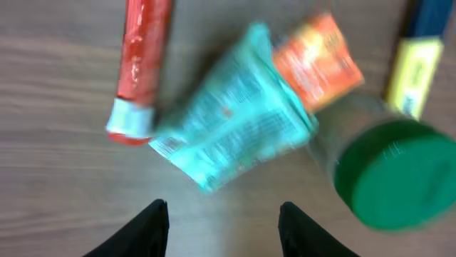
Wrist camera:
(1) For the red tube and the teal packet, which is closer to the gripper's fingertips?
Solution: The teal packet.
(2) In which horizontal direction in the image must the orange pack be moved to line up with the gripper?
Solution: Left.
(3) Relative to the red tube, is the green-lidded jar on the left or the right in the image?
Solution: Right.
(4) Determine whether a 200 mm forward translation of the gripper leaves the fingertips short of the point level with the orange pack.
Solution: No.
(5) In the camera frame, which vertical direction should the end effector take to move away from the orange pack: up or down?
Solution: Down.
